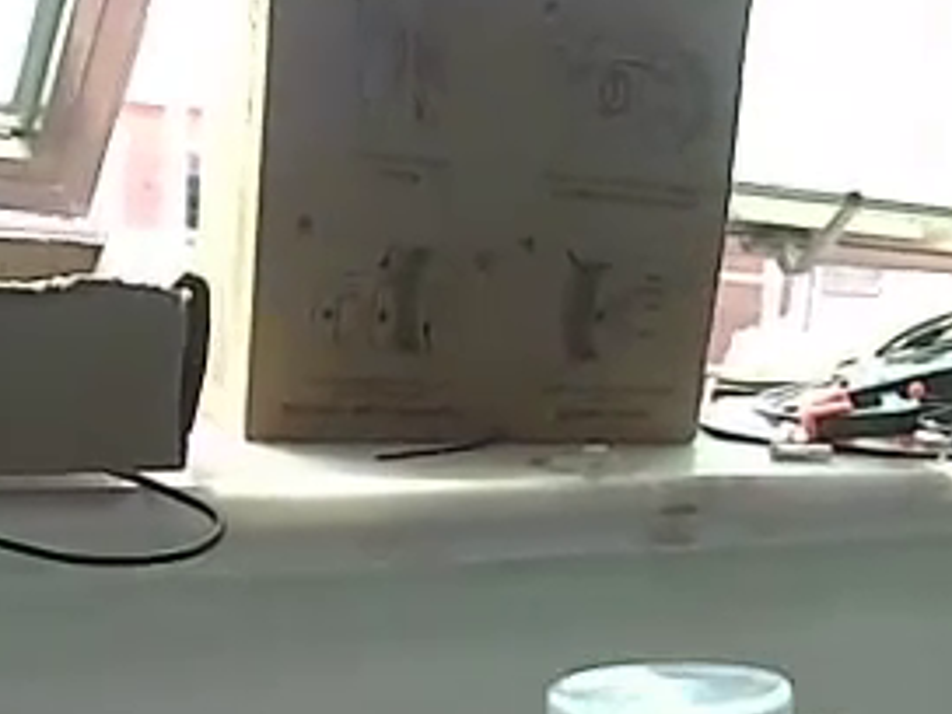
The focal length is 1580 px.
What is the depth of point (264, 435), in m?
0.520
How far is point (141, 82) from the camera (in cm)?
90.0
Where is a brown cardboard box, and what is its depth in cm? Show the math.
Pixel: (467, 166)
Edge pixels: (211, 137), (724, 205)
Apparent size = √((724 − 211)² + (205 − 137)²) = 517 px
True size ≈ 18.5 cm
Depth = focal length × true size / apparent size = 1580 × 18.5 / 517 = 56.5 cm
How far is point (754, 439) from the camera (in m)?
0.629
